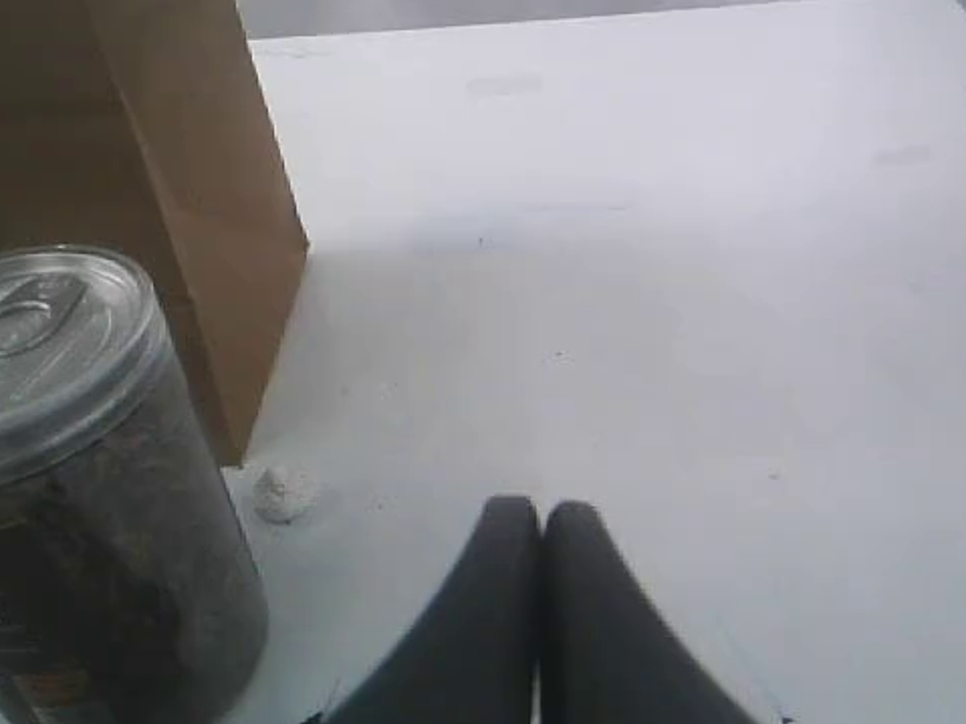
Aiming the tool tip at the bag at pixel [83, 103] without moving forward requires 13 centimeters to the left and 3 centimeters up.
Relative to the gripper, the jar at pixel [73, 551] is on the left.
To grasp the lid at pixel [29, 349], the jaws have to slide left.
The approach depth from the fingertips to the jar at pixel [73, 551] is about 9 centimeters.
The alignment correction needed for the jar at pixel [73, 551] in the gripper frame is 10 centimeters to the left and 6 centimeters down.
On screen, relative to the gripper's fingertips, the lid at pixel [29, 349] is higher.
